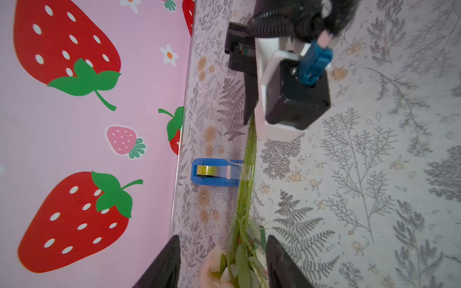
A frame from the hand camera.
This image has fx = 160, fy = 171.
(1) tcp to the leaf at (106, 79) along the approach axis, how far
Report lengths in centimeters. Answer in JSON.
Solution: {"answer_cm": 32.2}
(2) Do we move right or left to line up with the leaf at (106, 79)? Answer in JSON.
Solution: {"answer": "left"}
